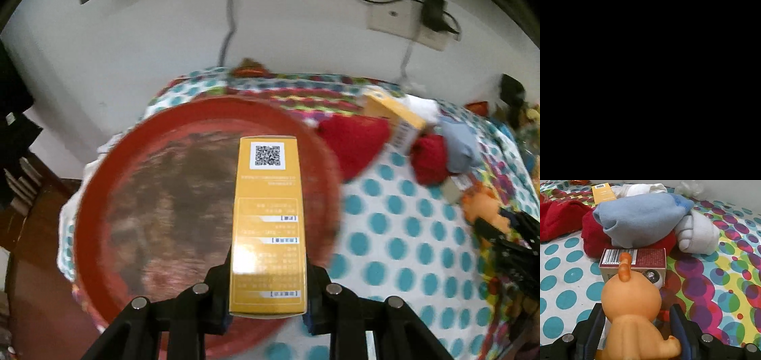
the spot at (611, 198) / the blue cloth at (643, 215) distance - 94 millimeters
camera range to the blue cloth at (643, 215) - 126 millimeters
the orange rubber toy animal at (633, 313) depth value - 95 millimeters
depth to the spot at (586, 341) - 72 millimeters
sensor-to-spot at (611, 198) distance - 191 millimeters
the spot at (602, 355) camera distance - 81 millimeters
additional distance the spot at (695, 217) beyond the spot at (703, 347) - 84 millimeters
